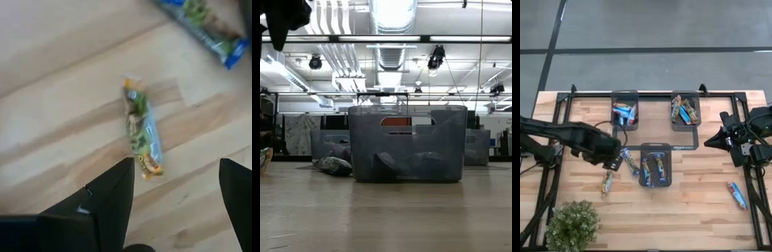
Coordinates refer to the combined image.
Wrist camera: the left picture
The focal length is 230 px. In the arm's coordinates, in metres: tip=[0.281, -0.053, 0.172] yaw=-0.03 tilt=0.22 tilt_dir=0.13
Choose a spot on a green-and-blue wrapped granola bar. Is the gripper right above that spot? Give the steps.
Green-and-blue wrapped granola bar: at (142, 136)
Spot straight below the gripper: (137, 105)
Gap right in the picture: about 0.006 m
Gap up in the picture: about -0.037 m
Picture right, in the arm's axes = (cos(yaw), sin(yaw)) = (cos(-0.03), sin(-0.03)) = (1.000, -0.030)
Picture up, in the arm's axes = (-sin(yaw), cos(yaw)) = (0.030, 1.000)
Move = gap right * picture right + gap up * picture up = 0.006 * (1.000, -0.030) + (-0.037) * (0.030, 1.000) = (0.005, -0.037) m
Goal = tip + move = (0.281, -0.053) + (0.005, -0.037) = (0.286, -0.090) m
Length of the move = sqrt(0.005^2 + (-0.037)^2) = 0.037 m
Lined up (within 0.02 m)? 0.037 >= 0.02, so no
